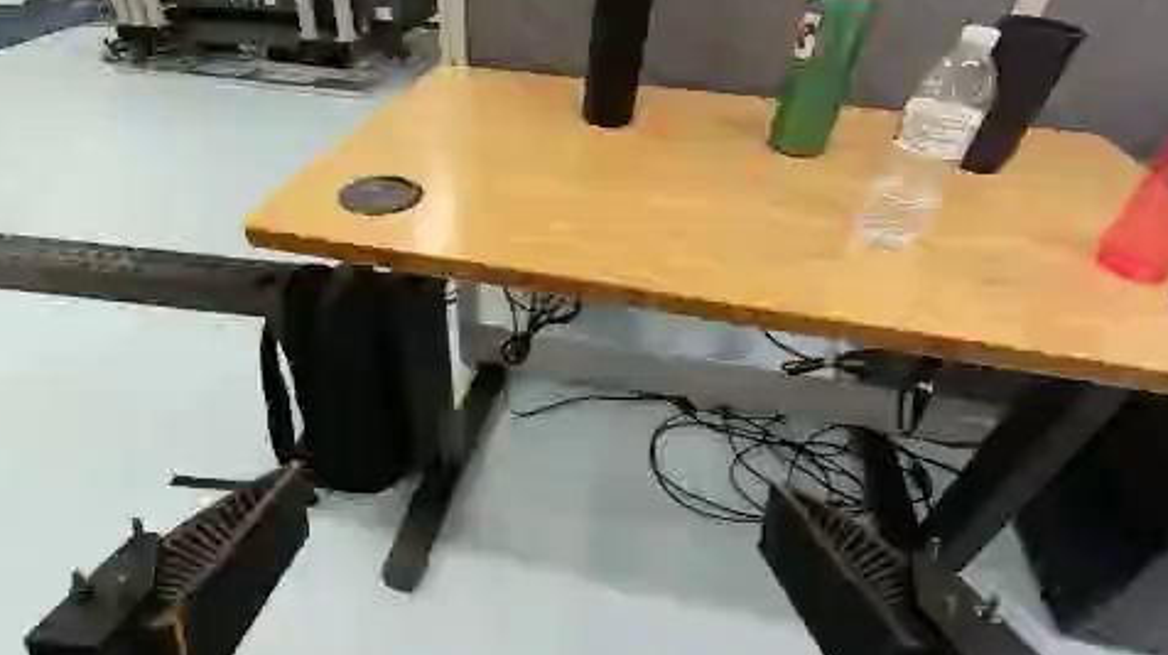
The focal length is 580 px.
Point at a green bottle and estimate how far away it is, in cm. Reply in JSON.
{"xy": [840, 6], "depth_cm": 65.1}
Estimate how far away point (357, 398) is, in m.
1.11
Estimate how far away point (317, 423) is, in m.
1.15
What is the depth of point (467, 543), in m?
1.15
